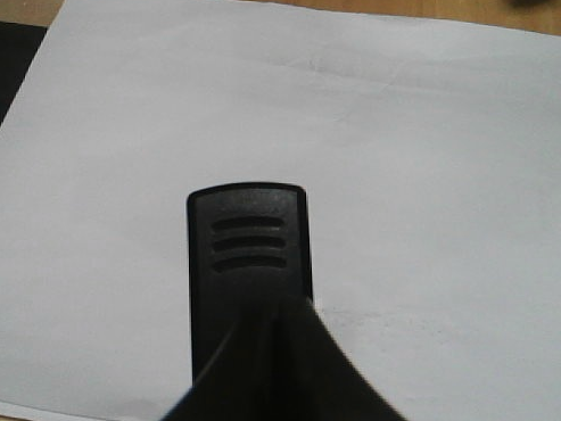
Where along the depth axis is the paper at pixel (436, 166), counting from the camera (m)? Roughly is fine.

0.25 m from the camera.

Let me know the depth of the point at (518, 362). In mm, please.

I'd estimate 213 mm.

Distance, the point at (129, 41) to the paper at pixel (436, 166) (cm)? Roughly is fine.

17 cm or so.

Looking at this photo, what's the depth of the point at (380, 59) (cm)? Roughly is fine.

Its depth is about 29 cm.

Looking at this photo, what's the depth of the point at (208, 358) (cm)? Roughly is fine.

It's roughly 15 cm from the lens.

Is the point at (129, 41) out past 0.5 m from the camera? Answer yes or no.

no

